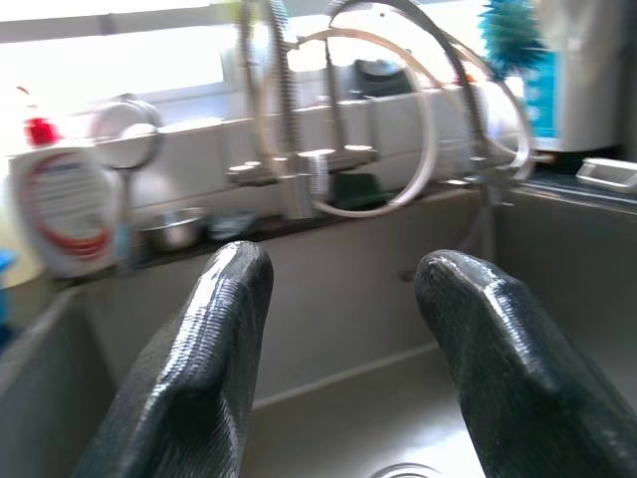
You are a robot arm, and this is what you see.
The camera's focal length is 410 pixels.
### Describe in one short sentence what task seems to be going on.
The gripper seems to be working at a kitchen sink, perhaps to wash or pick up something.

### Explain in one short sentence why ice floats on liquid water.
Ice floats because it is less dense than liquid water.

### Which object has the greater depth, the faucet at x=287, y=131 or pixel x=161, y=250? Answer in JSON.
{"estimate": "pixel x=161, y=250"}

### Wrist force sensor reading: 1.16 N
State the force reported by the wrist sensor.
1.16 N

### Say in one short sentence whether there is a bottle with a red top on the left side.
Yes, a bottle with a red top stands on the left.

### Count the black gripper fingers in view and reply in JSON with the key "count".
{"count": 2}

